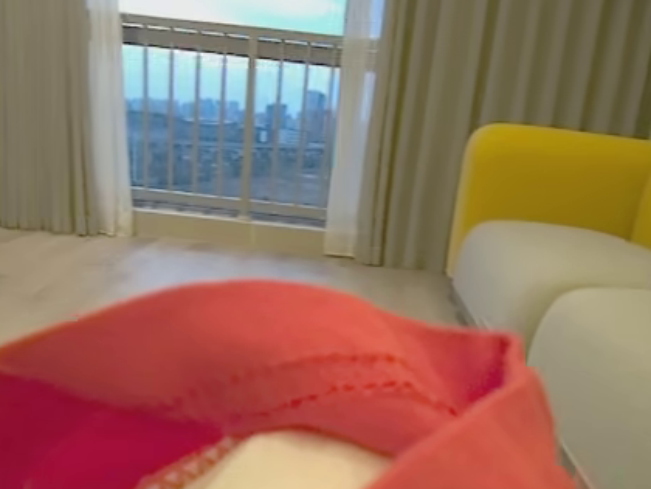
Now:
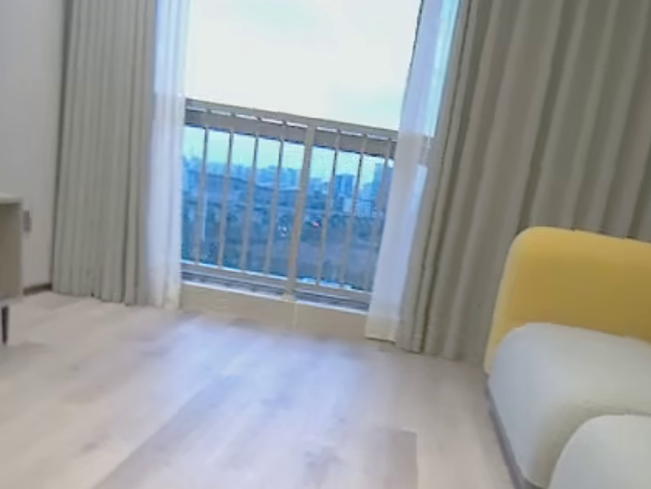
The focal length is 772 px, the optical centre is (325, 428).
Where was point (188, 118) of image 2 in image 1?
[125, 35]
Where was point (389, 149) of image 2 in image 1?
[335, 57]
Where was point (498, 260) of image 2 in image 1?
[453, 163]
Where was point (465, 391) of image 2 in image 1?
[430, 295]
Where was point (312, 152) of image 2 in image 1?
[256, 65]
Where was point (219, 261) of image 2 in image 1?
[169, 185]
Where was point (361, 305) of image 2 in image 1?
[318, 221]
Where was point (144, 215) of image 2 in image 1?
[91, 138]
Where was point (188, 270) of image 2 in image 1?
[138, 196]
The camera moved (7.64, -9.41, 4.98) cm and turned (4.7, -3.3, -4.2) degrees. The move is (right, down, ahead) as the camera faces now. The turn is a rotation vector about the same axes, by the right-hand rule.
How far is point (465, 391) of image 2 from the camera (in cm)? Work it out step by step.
Match in image 1: (430, 295)
Lens distortion: small
Without the rotation = (430, 295) rotated by (-4.7, 3.3, 4.2) degrees = (482, 368)
Parallax in y = 368 - 391 = -23 px
Pixels from centre = 368 - 428 = -60 px
Depth = (focal length × move down - pixels from centre × move ahead) / parallax = (772 × (-9.41) - (-60) × 4.98) / (-23) = (-7264.52 - (-298.8)) / (-23) = -6965.72 / (-23) = 302.9 cm
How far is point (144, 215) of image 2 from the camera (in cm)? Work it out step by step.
Match in image 1: (91, 138)
Lens distortion: small
Without the rotation = (91, 138) rotated by (-4.7, 3.3, 4.2) degrees = (163, 198)
Parallax in x = 163 - 144 = 19 px
Pixels from centre = 163 - 325 = -162 px
Depth = (focal length × move right - pixels from centre × move ahead) / parallax = (772 × 7.64 - (-162) × 4.98) / 19 = (5898.08 - (-806.76)) / 19 = 6704.84 / 19 = 352.9 cm
